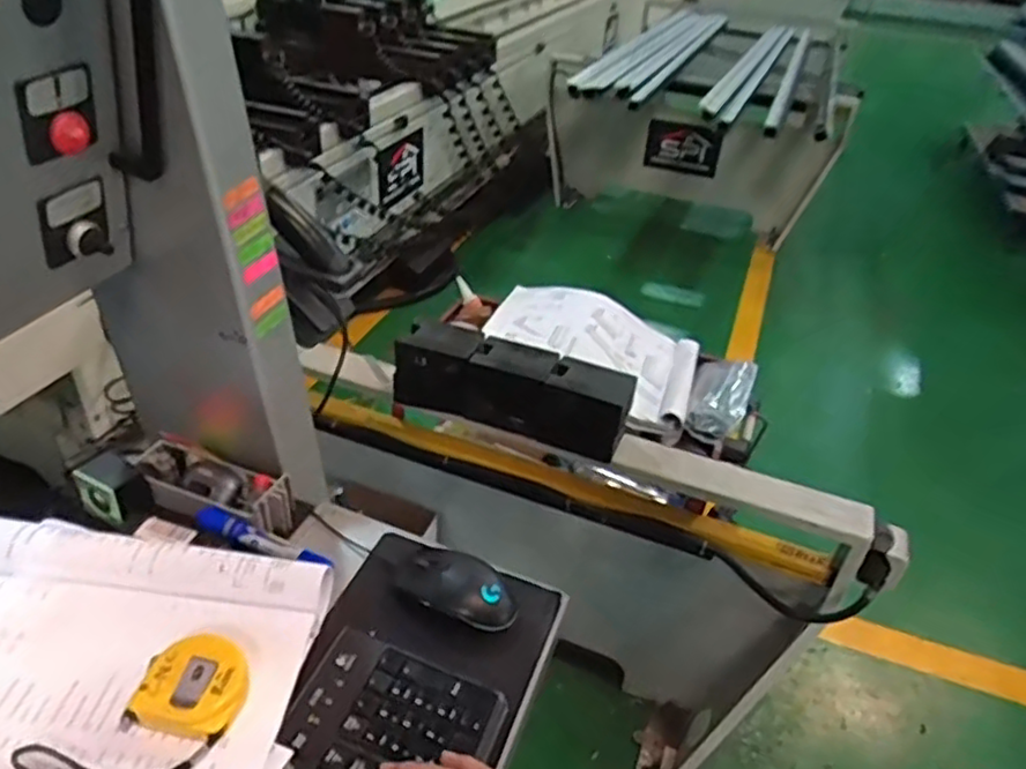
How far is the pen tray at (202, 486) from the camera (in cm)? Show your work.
Edge pixels: (135, 464), (294, 514)
True size ≈ 16.5 cm
Size in pixels = √((294 − 135)² + (514 − 464)²) = 167 px
Focal length ≈ 740 px
Distance = focal length × true size ÷ size in pixels = 740 × 16.5 ÷ 167 = 73.1 cm
